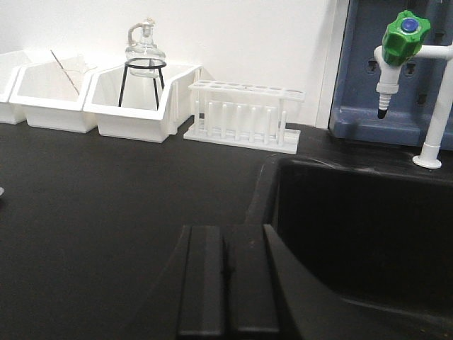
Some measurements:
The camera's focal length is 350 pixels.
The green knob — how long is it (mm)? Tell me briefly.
Approximately 73 mm.

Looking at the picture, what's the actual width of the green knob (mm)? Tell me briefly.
Roughly 49 mm.

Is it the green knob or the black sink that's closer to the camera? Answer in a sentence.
The green knob sits closer.

